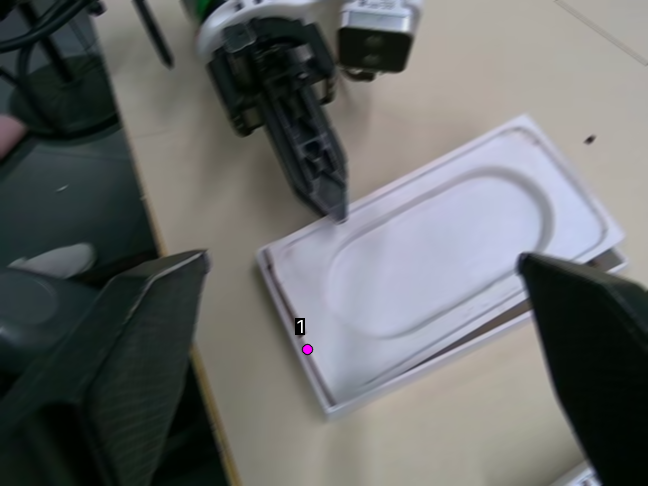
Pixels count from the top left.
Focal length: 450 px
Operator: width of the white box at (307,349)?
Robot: 10 cm
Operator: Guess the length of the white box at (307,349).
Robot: 17 cm
